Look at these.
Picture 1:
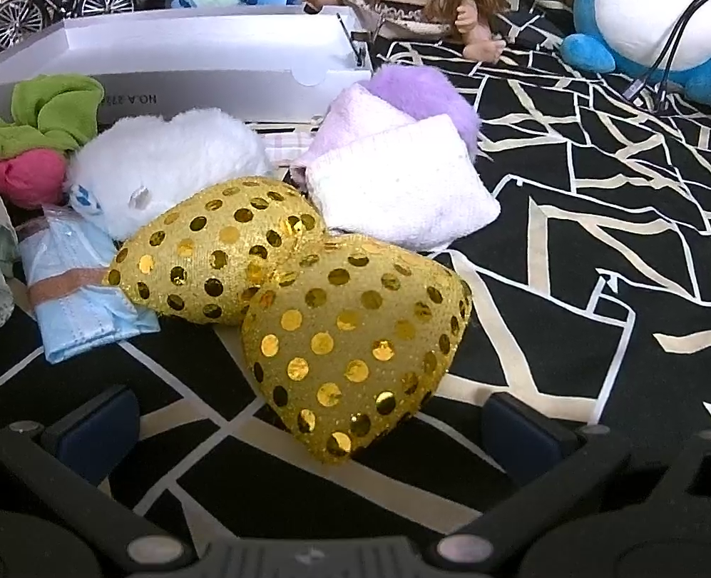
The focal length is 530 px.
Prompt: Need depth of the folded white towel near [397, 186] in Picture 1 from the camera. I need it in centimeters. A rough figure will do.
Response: Approximately 19 centimetres.

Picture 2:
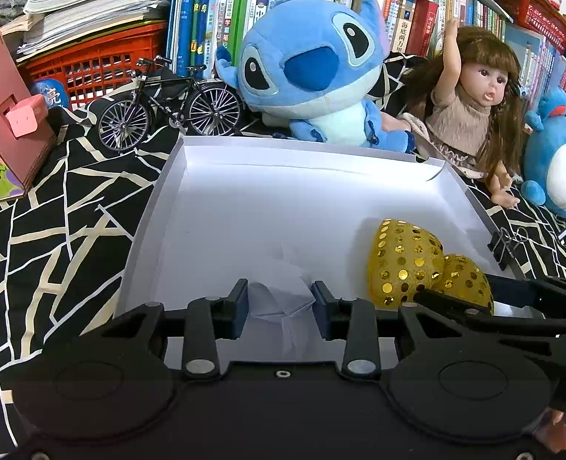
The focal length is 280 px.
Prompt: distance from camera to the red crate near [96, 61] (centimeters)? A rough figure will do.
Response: Approximately 23 centimetres.

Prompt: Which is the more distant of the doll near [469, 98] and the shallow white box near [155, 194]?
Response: The doll.

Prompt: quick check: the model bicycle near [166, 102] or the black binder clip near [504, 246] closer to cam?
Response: The black binder clip.

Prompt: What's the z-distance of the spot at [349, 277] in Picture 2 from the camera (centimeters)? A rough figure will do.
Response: Approximately 19 centimetres.

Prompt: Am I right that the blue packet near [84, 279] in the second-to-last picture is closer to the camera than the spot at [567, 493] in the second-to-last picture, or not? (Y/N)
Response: N.

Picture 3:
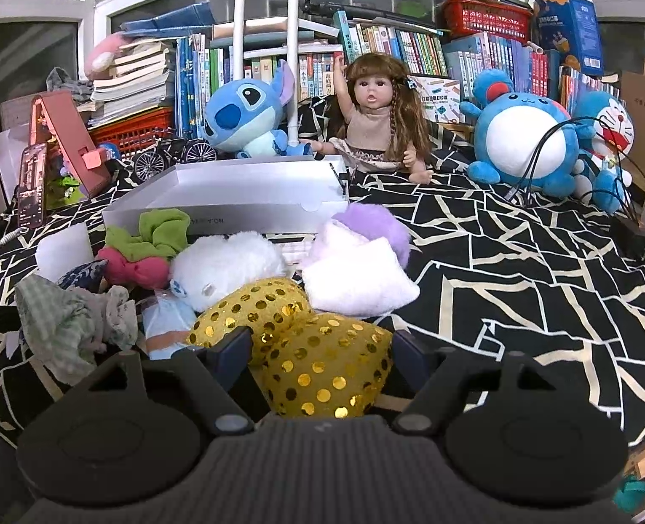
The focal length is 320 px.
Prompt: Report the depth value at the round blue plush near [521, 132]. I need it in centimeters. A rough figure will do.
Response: Approximately 42 centimetres.

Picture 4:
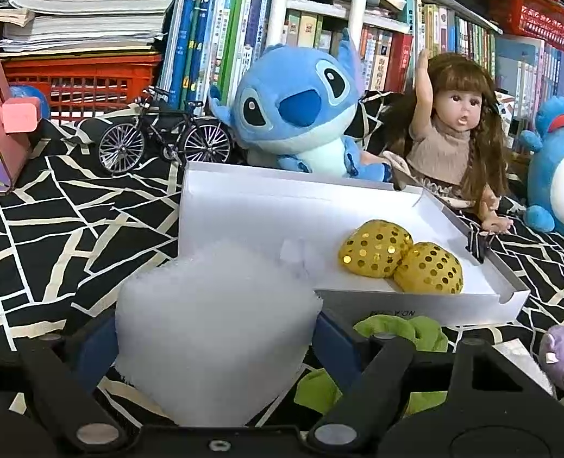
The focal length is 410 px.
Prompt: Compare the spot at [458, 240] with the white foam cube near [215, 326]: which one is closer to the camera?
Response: The white foam cube near [215, 326].

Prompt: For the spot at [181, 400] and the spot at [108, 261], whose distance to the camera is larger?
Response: The spot at [108, 261].

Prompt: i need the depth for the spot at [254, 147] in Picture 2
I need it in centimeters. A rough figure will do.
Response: Approximately 26 centimetres.

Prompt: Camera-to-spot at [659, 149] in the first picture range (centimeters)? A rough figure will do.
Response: Approximately 35 centimetres.

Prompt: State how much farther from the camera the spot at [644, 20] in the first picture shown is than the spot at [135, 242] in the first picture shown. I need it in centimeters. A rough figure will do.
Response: Approximately 26 centimetres.

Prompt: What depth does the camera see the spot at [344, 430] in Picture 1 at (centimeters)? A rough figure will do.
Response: Approximately 13 centimetres.

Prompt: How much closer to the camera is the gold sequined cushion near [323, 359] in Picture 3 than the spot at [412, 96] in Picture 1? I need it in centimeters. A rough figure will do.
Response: 6 centimetres.

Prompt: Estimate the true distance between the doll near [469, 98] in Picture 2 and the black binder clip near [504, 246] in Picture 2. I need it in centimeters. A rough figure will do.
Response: Approximately 21 centimetres.

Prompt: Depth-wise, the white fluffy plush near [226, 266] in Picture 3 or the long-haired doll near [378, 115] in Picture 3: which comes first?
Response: The white fluffy plush.

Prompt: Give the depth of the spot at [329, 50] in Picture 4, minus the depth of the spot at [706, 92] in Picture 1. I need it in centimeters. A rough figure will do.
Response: 12 centimetres.

